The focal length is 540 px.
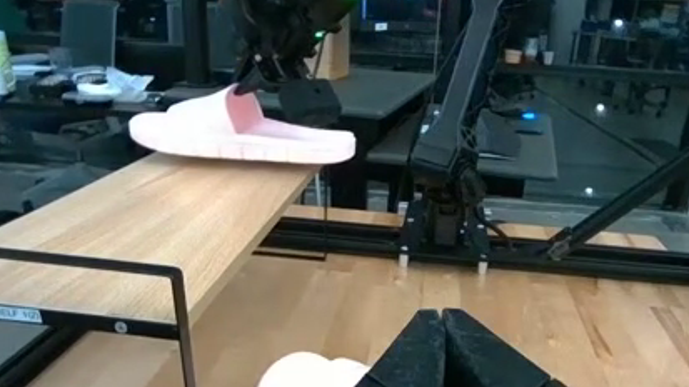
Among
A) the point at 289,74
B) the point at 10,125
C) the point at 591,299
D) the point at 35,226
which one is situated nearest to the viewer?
the point at 35,226

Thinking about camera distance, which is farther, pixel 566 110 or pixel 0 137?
pixel 0 137

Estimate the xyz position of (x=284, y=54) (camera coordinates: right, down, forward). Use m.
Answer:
(-0.059, -0.138, 0.562)

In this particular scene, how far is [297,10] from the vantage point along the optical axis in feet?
1.749

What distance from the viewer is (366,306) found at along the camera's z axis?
618mm

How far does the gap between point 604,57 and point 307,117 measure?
3.095 meters

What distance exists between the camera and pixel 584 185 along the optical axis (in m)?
3.258

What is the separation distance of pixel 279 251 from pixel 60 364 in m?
0.311

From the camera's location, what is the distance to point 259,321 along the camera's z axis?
58.6cm

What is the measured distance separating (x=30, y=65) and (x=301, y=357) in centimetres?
255.9

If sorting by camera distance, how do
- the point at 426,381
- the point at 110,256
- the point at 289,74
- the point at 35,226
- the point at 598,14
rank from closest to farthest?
the point at 426,381
the point at 110,256
the point at 35,226
the point at 289,74
the point at 598,14

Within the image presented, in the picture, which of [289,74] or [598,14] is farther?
[598,14]

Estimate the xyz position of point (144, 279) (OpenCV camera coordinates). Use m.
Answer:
(-0.131, 0.058, 0.365)

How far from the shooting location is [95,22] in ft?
10.156

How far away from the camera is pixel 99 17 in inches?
122.17

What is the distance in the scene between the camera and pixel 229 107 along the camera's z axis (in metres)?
0.620

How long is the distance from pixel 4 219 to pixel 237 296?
9.746ft

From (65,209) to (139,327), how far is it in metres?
0.211

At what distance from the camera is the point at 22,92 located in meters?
2.188

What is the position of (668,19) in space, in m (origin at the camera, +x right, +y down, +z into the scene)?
(1.842, -0.993, 2.991)

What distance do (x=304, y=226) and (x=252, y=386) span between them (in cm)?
34.9

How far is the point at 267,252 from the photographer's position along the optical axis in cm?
75.1

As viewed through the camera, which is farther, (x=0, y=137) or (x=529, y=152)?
(x=0, y=137)
